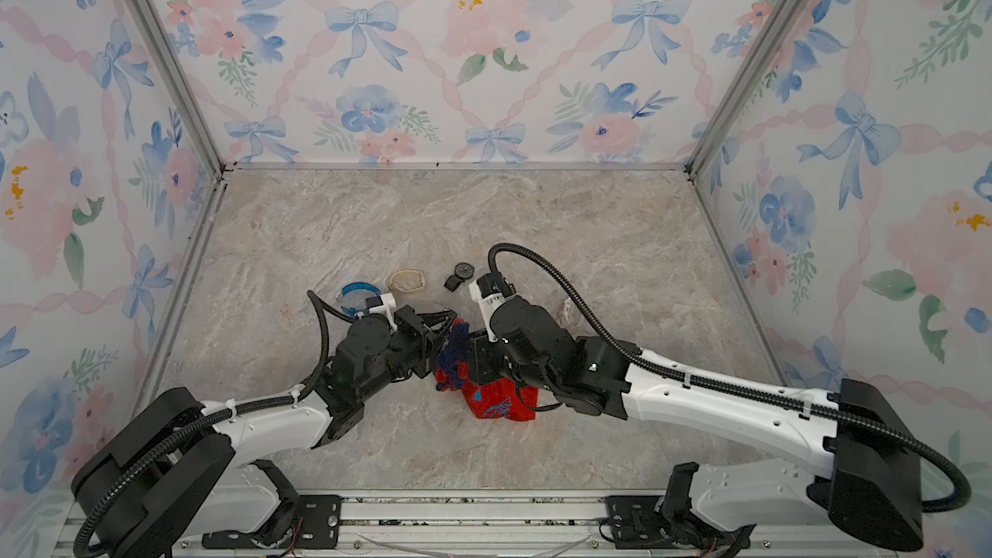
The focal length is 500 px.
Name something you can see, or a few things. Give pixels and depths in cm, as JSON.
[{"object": "aluminium base rail", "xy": [415, 523], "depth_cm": 77.1}, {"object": "blue strap watch", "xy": [354, 299], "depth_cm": 100.7}]
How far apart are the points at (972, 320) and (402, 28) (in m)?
0.967
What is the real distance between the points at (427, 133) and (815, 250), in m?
0.806
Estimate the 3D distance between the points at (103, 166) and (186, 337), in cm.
34.4
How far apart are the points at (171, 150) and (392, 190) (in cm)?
49.0
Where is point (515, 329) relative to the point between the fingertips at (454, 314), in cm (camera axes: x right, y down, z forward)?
5.7, -2.8, -23.8
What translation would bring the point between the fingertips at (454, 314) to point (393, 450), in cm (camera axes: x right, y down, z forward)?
-10.0, 22.7, 1.1
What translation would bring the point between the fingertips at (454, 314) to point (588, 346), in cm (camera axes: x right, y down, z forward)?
14.6, -0.5, -22.7
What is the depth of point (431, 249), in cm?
108.9
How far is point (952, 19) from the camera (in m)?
0.658
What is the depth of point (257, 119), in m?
1.167
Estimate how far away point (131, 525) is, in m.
0.415
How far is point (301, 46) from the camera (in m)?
1.030
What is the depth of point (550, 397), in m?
0.883
